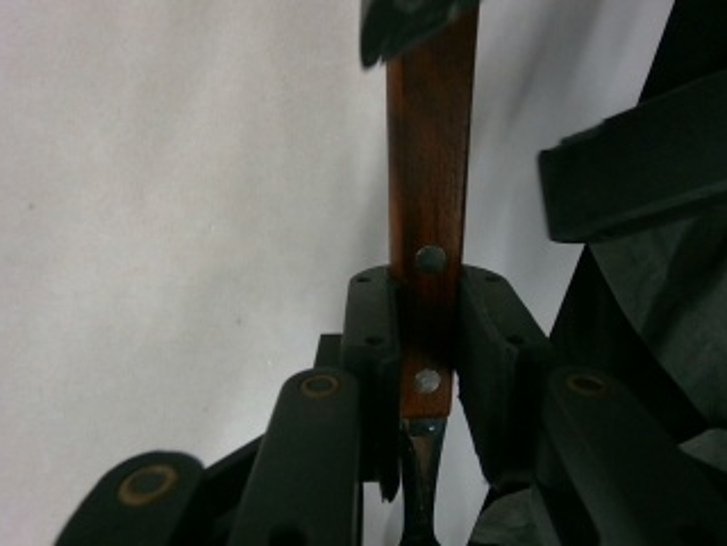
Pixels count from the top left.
the handle at (425, 228) distance from lens: 3.3 inches.
3D dist point (498, 196) to the handle at (425, 228): 2.5 inches.
est. distance point (85, 164) to point (216, 280): 1.6 inches.
point (548, 160) range from camera: 4.3 inches.
depth at point (71, 123): 4.8 inches.
distance camera to point (85, 164): 4.8 inches.
point (446, 515) camera range: 6.0 inches.
point (498, 196) z-depth: 5.5 inches.
